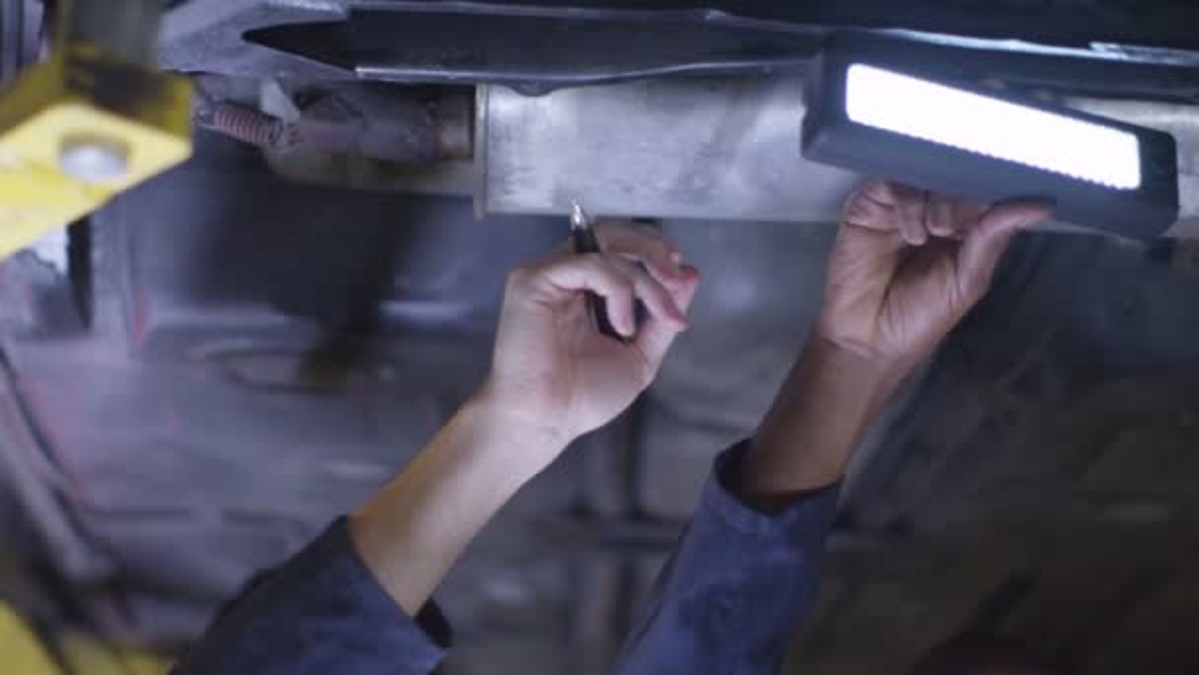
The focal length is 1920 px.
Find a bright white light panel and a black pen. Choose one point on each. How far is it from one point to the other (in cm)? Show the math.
Bright white light panel: at (992, 127), depth ≈ 100.1 cm
Black pen: at (582, 247), depth ≈ 114.0 cm
Gap across the image ≈ 22.2 cm
Depth gap = 114.0 - 100.1 = 13.9 cm
Straight-line distance = sqrt(gap across the image^2 + depth gap^2) = sqrt(22.2^2 + 13.9^2) = 26.2 cm
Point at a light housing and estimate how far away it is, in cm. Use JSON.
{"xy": [988, 147], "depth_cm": 99.9}
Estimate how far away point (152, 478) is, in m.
1.47
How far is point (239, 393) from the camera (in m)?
1.39
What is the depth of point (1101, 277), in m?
1.36
